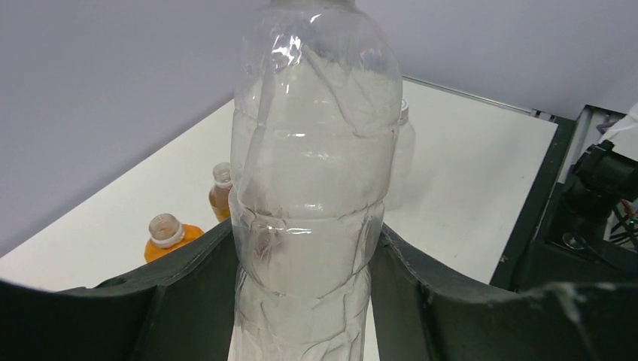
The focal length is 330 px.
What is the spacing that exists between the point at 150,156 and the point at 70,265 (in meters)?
0.27

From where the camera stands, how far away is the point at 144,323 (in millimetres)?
61

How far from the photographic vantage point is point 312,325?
10.0 centimetres

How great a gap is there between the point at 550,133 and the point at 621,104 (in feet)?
0.49

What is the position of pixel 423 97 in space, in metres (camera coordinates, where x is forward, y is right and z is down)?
(0.786, 0.259, -0.211)

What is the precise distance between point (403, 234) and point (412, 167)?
0.16 metres

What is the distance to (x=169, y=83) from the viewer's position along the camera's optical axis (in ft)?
2.31

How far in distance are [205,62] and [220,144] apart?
7.80 inches

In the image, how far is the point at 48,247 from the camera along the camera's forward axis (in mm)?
578

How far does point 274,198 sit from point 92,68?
2.151ft

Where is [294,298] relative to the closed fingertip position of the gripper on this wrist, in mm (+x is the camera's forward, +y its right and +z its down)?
(-53, -2, 17)

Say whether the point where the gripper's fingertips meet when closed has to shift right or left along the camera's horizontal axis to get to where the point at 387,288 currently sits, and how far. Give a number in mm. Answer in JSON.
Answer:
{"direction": "right", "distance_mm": 27}

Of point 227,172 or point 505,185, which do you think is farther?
point 505,185

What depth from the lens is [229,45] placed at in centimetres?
78.7

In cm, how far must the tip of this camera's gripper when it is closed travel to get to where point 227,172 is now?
28.8

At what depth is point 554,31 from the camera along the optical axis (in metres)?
0.65

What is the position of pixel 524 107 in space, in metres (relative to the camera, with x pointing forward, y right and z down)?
(0.772, 0.495, -0.186)

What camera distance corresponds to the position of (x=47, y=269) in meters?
0.55

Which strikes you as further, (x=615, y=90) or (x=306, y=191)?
(x=615, y=90)

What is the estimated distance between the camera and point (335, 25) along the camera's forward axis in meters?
0.09

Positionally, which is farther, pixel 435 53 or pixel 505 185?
pixel 435 53

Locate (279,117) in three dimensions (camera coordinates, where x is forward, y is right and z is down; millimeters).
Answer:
(84, -10, -17)

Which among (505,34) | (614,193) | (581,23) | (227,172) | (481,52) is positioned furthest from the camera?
(481,52)

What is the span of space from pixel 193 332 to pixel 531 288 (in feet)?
1.68

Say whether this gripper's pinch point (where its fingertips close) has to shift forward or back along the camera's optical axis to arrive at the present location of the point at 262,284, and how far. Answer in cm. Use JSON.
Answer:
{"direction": "back", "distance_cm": 5.3}

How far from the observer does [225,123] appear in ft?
2.57

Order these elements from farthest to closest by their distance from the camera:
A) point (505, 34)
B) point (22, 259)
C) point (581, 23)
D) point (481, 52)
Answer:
point (481, 52) → point (505, 34) → point (581, 23) → point (22, 259)
